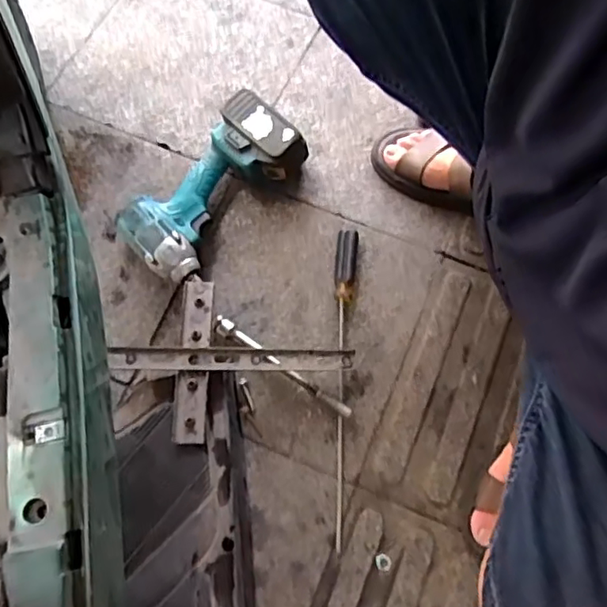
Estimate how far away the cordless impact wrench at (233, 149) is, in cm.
77.6
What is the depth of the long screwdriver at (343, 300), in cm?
73.0
